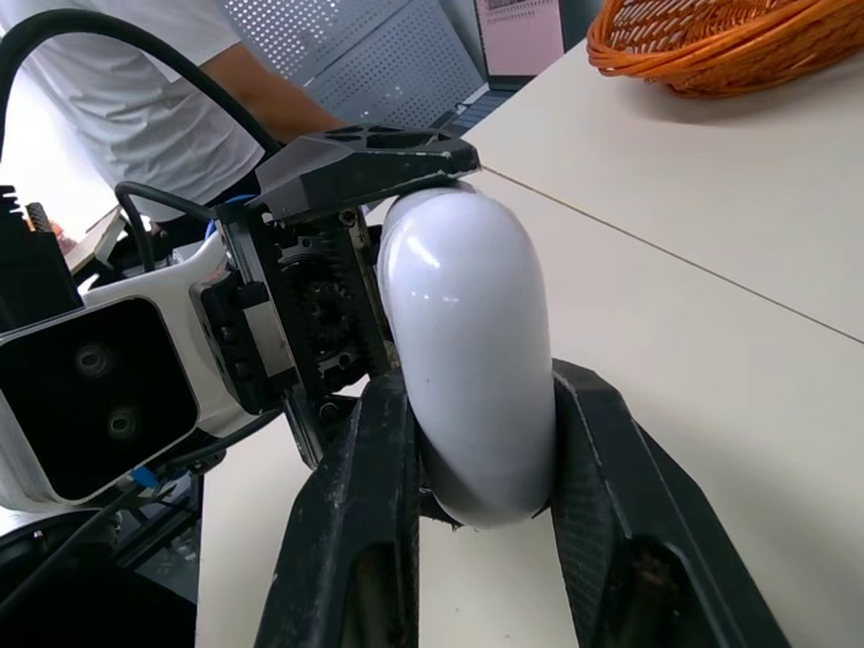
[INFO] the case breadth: 2.1 centimetres
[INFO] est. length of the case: 5.7 centimetres
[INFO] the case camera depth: 6.8 centimetres
